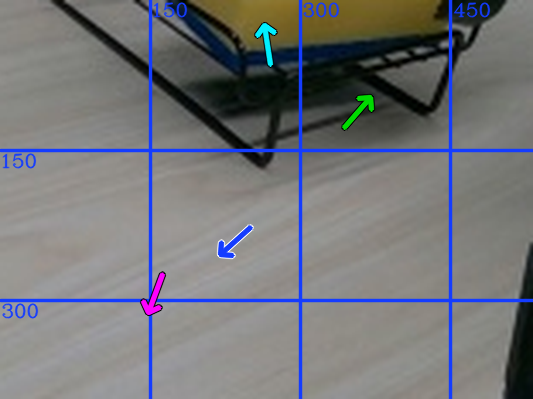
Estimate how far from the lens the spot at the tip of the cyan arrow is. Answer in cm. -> 29.9
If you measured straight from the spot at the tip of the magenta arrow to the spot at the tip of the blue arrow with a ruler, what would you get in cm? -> 4.1
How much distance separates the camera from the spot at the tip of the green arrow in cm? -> 38.7
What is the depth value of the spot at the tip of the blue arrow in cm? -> 26.9
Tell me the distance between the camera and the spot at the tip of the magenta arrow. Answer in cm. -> 23.8
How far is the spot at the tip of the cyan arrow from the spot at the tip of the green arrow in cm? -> 10.4
